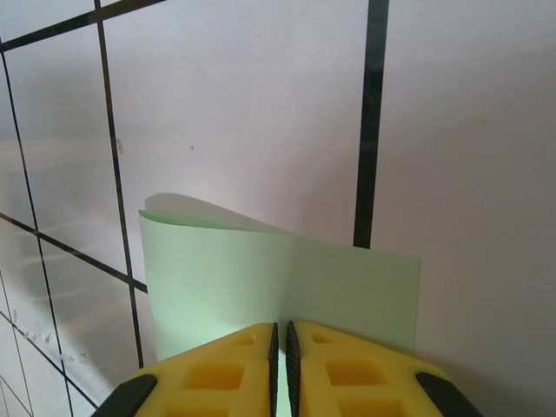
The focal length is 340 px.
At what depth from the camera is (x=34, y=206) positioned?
19.4 cm

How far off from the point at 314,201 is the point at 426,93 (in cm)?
3.2

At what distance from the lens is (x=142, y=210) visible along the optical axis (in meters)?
0.126

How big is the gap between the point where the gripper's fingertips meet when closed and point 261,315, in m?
0.010

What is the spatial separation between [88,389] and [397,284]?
213mm

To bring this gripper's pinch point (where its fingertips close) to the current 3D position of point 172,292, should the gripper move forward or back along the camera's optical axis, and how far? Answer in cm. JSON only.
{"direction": "forward", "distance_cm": 3.2}

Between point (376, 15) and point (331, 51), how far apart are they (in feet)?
0.035

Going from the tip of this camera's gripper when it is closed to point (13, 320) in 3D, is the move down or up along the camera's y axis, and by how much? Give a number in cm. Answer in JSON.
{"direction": "down", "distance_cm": 5.5}

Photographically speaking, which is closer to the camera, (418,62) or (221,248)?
(418,62)

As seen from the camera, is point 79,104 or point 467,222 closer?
point 467,222

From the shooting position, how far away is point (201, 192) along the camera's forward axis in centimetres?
10.4

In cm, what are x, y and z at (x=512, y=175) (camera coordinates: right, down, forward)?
(3.9, -0.6, 5.6)

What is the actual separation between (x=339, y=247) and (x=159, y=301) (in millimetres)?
84

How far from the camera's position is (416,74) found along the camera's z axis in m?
0.061

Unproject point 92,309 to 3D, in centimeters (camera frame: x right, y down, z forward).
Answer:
(-9.5, 5.0, 17.5)

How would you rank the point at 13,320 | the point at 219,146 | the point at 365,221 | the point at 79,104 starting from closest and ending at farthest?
the point at 365,221, the point at 219,146, the point at 79,104, the point at 13,320

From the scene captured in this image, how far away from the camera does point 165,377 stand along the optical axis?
0.063 meters

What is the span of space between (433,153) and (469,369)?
0.141ft

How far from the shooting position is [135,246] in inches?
5.27

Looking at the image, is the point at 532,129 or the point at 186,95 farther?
the point at 186,95

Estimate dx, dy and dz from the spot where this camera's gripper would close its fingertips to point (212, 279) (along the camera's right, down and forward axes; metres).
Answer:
(-0.023, -0.013, 0.016)

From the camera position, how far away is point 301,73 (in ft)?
0.246

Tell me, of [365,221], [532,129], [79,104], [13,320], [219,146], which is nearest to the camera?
[532,129]

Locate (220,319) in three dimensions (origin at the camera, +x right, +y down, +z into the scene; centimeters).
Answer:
(-1.9, 3.5, 11.1)

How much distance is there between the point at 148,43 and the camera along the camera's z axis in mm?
104

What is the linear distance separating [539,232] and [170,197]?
97 mm

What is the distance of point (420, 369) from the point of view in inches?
2.53
